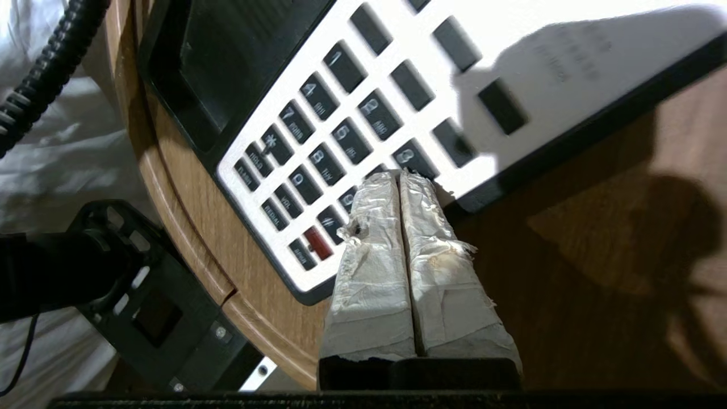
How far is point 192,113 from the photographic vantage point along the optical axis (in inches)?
7.23

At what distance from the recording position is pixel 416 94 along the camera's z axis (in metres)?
0.109

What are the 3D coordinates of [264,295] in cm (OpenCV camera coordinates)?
(-6.2, 5.3, 22.4)

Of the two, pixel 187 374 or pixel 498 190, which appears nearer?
pixel 498 190

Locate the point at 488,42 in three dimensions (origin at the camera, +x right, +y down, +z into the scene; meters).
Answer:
(0.032, -0.043, 0.094)

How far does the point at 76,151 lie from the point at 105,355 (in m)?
0.639

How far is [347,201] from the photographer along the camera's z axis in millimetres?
139

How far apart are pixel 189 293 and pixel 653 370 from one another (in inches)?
16.82

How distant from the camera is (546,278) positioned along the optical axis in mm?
154

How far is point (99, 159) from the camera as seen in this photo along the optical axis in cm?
45.9

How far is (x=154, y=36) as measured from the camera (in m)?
0.170

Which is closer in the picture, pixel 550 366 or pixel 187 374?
pixel 550 366

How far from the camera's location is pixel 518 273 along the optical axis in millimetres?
159

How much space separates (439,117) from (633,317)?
0.113 meters

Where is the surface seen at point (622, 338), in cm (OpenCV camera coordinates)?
(10.3, 5.2, 14.6)

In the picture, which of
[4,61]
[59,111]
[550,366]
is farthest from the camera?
[59,111]

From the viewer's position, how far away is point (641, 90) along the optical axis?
8.5cm

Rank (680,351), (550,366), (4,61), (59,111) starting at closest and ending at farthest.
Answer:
(680,351), (550,366), (4,61), (59,111)

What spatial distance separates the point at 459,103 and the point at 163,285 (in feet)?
1.458

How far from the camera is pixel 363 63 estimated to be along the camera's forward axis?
11.4cm

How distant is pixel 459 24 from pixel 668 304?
0.127m

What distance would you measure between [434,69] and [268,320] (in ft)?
0.603
